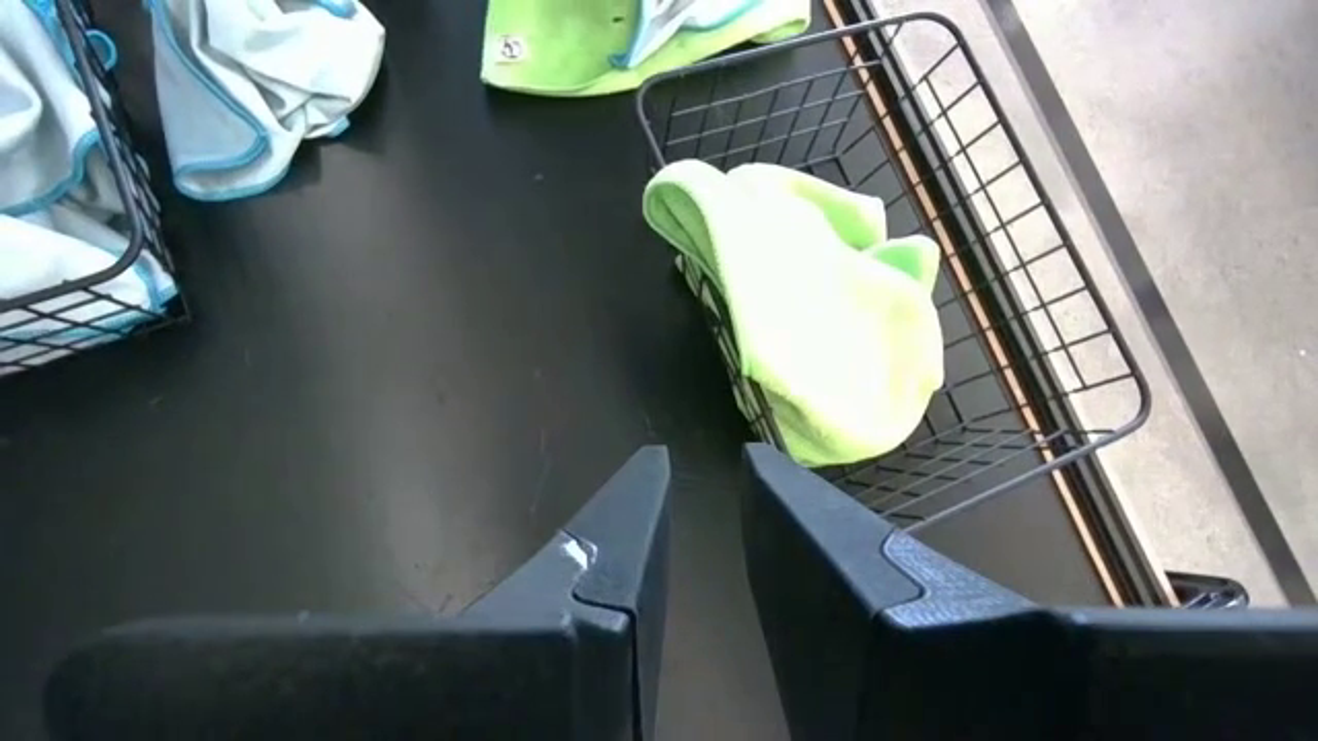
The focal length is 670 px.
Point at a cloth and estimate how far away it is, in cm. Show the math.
Location: (268, 62)
Edges: (159, 99), (361, 99)
Size in pixels = 361 − 159 = 202 px
Actual size ≈ 12.9 cm
Depth = focal length × actual size / size in pixels = 670 × 12.9 / 202 = 42.8 cm
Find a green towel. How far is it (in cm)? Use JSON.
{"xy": [826, 285], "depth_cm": 37.2}
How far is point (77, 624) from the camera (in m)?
0.376
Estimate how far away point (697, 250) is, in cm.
32.6
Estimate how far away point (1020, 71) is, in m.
1.727
